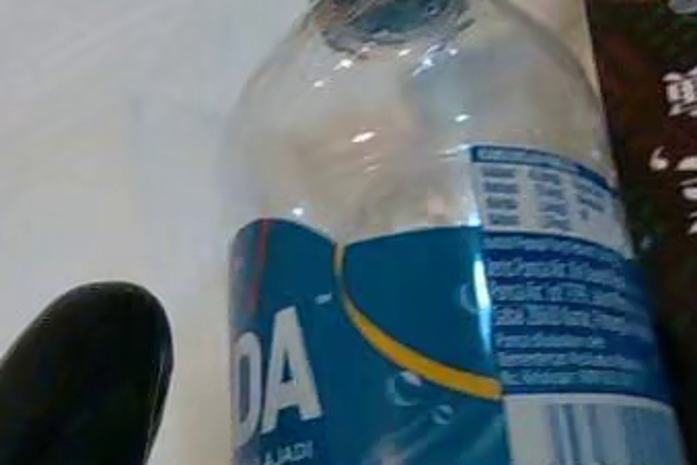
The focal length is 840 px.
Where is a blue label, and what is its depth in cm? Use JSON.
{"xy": [459, 371], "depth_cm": 9.2}
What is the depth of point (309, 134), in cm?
11.5
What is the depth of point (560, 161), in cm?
10.9
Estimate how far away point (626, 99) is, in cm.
13.2
